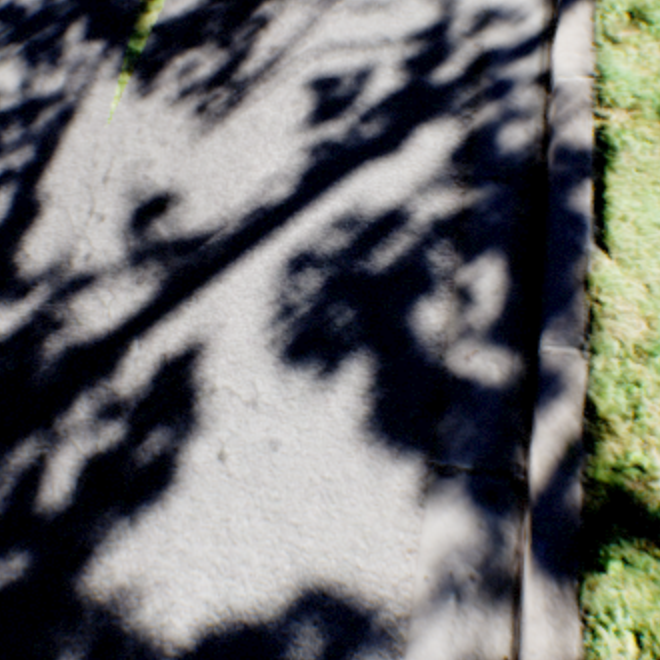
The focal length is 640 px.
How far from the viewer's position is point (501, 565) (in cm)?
233

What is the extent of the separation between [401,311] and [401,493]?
2.44 ft

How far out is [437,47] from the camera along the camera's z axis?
10.9ft

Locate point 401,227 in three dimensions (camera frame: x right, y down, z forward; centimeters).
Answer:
(32, -48, 292)

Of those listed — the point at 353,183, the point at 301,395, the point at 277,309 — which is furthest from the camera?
the point at 353,183

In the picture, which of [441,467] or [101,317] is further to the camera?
[101,317]

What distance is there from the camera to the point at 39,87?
12.3ft

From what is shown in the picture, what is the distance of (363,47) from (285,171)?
90 cm

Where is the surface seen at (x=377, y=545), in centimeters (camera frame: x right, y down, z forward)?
(16, 76, 243)

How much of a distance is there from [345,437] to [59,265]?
1.72 meters

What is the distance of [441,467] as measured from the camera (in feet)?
8.17

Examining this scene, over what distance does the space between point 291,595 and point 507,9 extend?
3.03 m

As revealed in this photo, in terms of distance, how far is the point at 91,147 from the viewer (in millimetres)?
3470

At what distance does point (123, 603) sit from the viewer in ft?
8.19

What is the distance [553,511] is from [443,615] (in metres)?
0.51

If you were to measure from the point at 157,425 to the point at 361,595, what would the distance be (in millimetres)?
1064

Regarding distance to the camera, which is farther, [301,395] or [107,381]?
[107,381]

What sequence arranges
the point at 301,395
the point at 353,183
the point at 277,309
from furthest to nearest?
the point at 353,183, the point at 277,309, the point at 301,395

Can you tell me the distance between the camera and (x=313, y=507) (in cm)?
251

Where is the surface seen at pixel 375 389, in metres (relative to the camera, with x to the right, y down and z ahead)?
(0.18, 0.23, 2.65)

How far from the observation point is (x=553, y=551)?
221 centimetres

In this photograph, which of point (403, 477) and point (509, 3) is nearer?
point (403, 477)

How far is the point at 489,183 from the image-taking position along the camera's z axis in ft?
9.61
